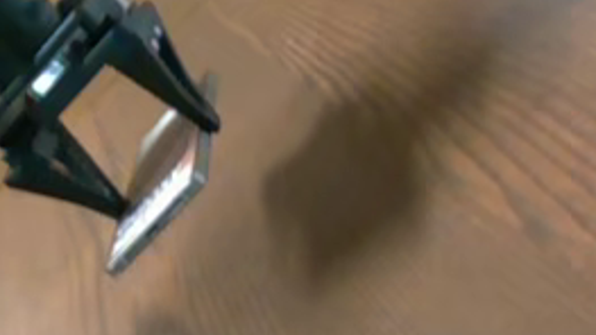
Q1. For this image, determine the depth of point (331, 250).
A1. 45.8 cm

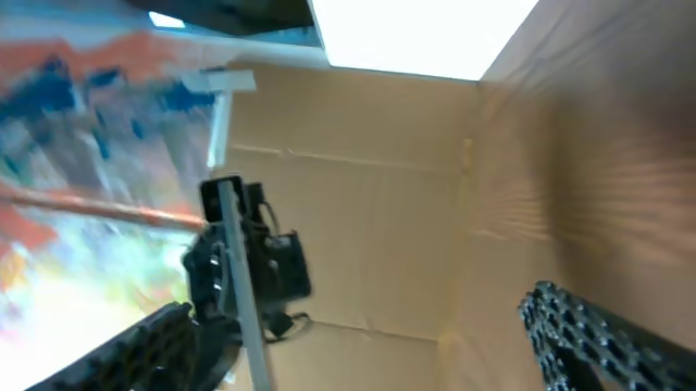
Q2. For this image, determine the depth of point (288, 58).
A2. 84.8 cm

